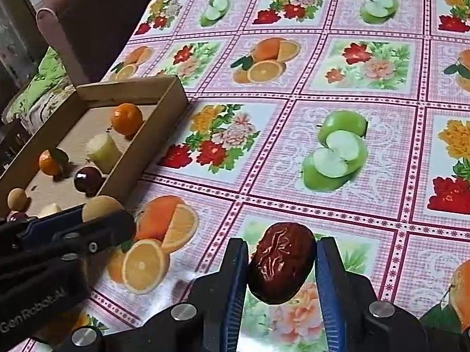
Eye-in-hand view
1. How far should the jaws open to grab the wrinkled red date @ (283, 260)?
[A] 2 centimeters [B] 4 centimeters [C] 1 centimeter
[A]
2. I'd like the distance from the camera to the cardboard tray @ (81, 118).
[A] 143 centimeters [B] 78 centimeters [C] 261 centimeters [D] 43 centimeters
[D]
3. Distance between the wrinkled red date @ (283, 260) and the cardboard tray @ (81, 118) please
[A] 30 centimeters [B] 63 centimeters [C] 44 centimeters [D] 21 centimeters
[C]
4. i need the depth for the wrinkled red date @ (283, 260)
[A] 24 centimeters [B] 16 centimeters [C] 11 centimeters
[C]
